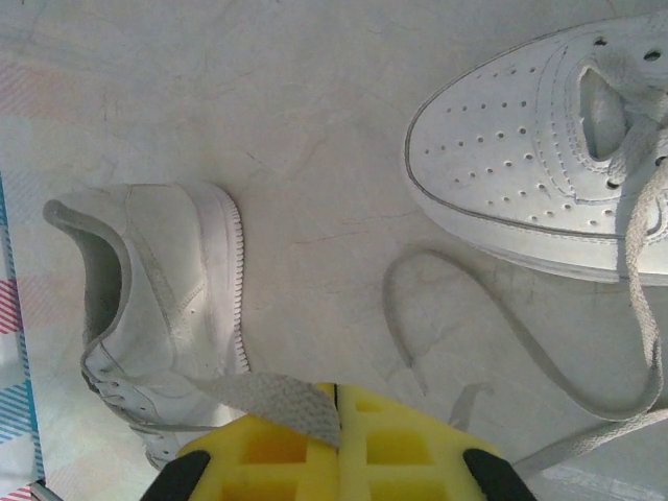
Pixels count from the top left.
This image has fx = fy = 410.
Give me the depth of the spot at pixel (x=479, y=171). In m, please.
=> Close to 0.159 m.
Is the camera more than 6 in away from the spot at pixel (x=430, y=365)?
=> Yes.
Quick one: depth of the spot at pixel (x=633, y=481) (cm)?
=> Estimated at 18.9 cm.
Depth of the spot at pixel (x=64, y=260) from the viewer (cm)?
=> 50.5 cm, roughly.
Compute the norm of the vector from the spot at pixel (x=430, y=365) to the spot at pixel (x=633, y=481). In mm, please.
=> About 104 mm, straight-line.
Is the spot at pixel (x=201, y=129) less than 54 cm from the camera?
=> Yes.
